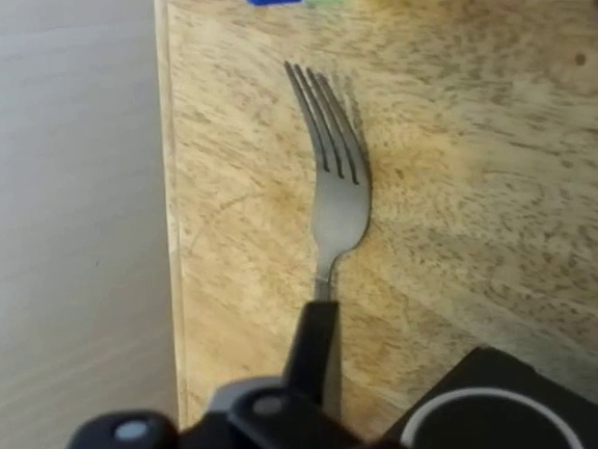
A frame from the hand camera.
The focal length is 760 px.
Input: Need depth of the surface at column 383, row 271 from the camera. (Unit: cm)
Output: Around 28.0 cm.
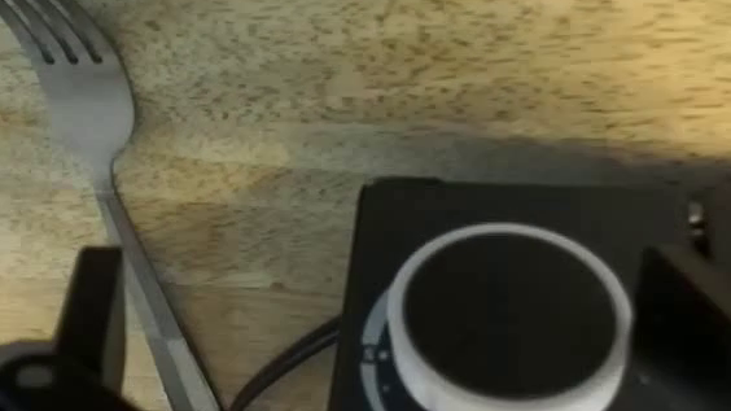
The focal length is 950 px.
Input: Need depth of the fork at column 93, row 108 from the camera. (Unit: cm)
Output: Around 25.3 cm.
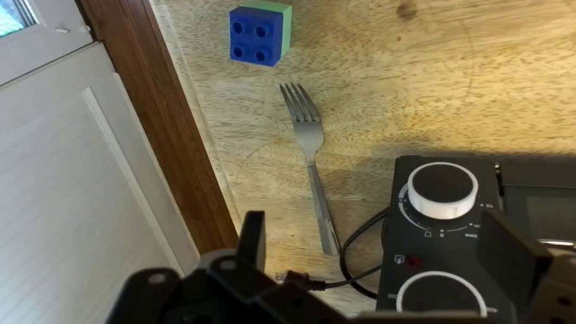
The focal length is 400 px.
Input: Need depth of the top knob at column 440, row 293 from the camera. (Unit: cm)
Output: Around 19.7 cm.
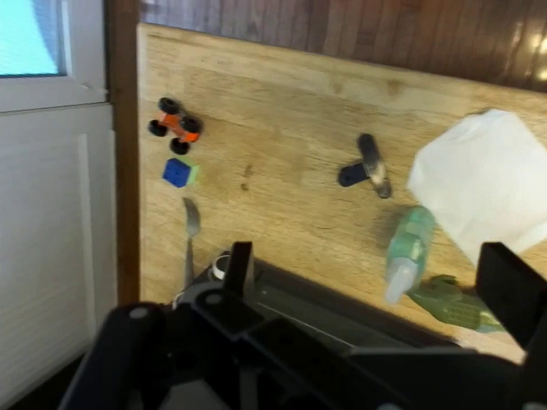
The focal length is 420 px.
Input: Need depth of the surface at column 284, row 196 from the camera. (Unit: cm)
Output: Around 60.4 cm.
